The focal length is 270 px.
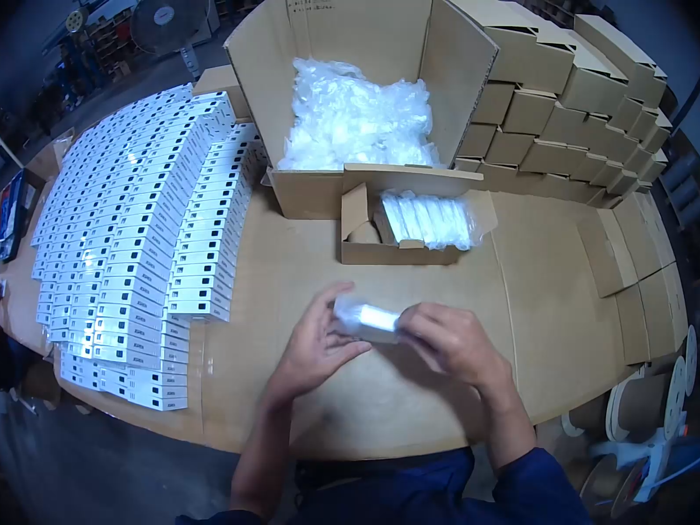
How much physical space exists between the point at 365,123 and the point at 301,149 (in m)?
0.140

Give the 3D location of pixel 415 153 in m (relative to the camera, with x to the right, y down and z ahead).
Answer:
(0.120, -0.199, 0.455)

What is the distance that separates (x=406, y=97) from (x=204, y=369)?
0.651 m

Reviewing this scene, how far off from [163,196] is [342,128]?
347 millimetres

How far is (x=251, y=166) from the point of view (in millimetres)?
528

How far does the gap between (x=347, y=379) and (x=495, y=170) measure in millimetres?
517

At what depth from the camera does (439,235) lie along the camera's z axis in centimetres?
42.1

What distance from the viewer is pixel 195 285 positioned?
0.389 m

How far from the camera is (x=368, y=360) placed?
0.441m

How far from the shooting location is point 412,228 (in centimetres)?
42.5

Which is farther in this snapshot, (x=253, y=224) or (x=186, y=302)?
(x=253, y=224)

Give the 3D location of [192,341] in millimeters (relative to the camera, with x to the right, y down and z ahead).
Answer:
(-300, 152, 435)

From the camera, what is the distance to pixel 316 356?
309mm

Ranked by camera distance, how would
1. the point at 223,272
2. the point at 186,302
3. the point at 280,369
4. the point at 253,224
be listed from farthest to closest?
the point at 253,224
the point at 223,272
the point at 186,302
the point at 280,369

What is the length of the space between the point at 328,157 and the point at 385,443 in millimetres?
518

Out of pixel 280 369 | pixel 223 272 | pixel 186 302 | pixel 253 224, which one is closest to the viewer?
pixel 280 369

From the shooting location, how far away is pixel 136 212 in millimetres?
341

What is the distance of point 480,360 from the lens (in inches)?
10.13

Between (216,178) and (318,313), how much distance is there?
0.353m

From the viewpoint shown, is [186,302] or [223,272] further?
[223,272]

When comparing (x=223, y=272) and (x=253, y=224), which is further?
(x=253, y=224)

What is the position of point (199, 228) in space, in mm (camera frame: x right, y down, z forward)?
(-270, -61, 428)

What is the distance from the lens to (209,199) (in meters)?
0.450
